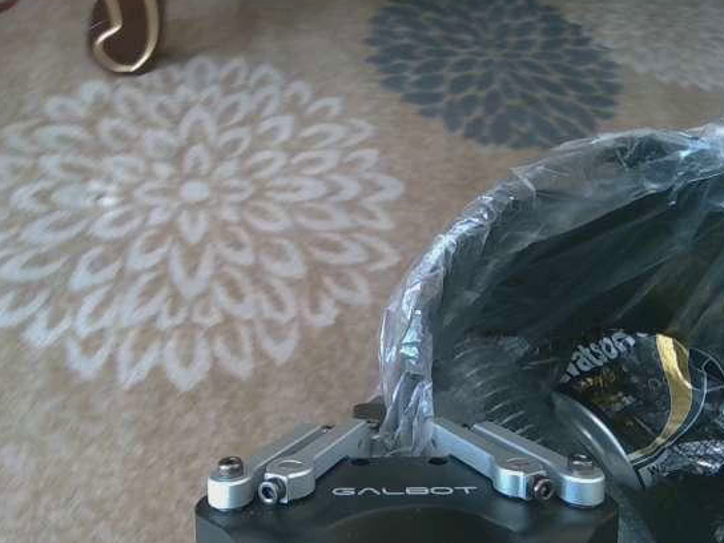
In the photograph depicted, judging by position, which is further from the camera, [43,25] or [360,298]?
[43,25]

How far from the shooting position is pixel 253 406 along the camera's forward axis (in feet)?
1.479

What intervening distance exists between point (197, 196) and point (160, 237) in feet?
0.209

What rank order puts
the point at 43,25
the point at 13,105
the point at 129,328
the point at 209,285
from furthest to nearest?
the point at 43,25, the point at 13,105, the point at 209,285, the point at 129,328

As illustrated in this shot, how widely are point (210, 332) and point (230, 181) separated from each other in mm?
184

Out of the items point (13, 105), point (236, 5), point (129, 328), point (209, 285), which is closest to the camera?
point (129, 328)

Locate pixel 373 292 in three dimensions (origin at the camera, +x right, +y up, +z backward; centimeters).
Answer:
(1.1, -2.1, -53.0)

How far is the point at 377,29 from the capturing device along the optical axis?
2.512 ft

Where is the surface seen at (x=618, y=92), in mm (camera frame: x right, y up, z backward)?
(368, 257, -760)

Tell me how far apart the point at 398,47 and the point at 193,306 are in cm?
48.0

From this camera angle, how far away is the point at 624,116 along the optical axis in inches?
28.90

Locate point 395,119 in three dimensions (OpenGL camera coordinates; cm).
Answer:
(4.3, 19.2, -67.0)

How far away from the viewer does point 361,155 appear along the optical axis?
0.629m

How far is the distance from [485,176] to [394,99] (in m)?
0.161

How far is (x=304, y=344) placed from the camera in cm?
48.9

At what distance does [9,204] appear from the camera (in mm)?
528

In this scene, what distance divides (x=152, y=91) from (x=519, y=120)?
1.531 feet

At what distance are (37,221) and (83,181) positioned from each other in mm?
63

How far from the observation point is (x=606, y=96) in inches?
29.64

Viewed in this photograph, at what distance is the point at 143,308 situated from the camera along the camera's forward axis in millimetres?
487

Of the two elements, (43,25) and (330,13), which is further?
(330,13)

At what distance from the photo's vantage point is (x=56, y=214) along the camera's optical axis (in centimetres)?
52.9

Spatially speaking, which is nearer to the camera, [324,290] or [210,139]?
[324,290]
